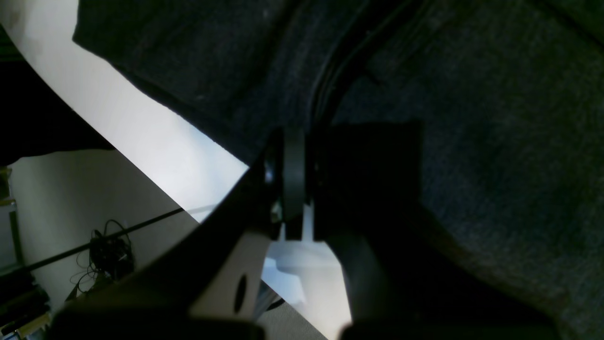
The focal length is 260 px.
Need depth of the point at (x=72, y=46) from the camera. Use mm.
209
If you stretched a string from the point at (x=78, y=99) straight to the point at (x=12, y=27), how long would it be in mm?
128
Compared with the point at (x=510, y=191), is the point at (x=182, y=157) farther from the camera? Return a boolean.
True
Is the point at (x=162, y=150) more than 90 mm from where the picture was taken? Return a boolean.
True
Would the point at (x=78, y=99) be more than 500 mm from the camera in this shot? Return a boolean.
False
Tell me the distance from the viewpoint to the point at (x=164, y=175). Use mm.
192
